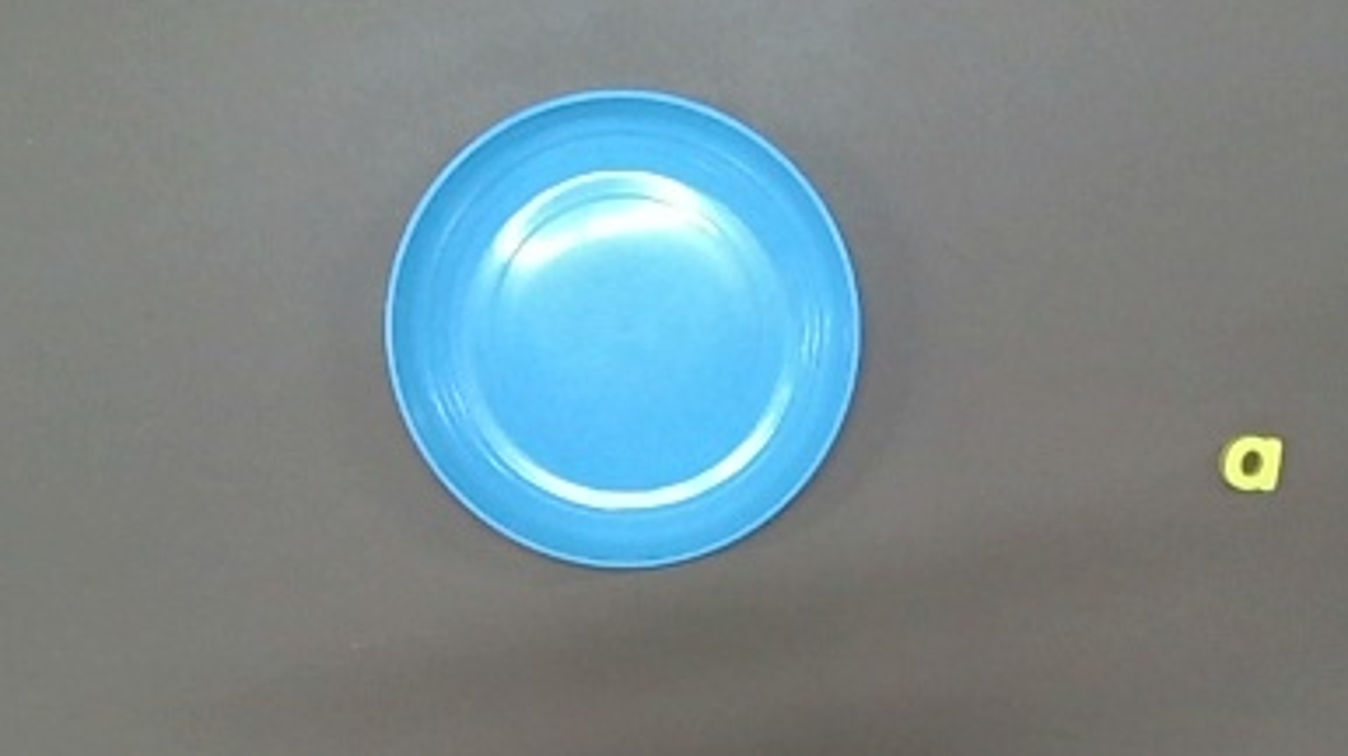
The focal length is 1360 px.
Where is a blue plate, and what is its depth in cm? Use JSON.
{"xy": [624, 323], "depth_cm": 58.5}
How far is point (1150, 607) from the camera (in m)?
0.623
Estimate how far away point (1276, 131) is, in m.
0.584
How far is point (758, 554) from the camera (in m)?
0.611
